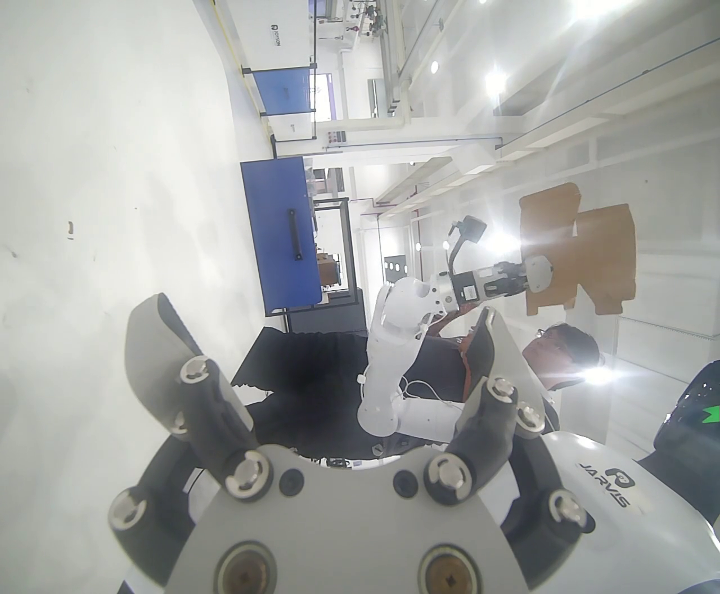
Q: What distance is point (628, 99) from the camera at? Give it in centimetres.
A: It's about 317.0 cm away.
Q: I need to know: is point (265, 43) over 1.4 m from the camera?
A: yes
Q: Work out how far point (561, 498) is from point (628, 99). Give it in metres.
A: About 5.525 m.
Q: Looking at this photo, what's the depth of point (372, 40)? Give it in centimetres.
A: Its depth is about 567.0 cm.
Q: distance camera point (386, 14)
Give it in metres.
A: I'd estimate 5.026 m.
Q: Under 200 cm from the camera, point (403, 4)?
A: no
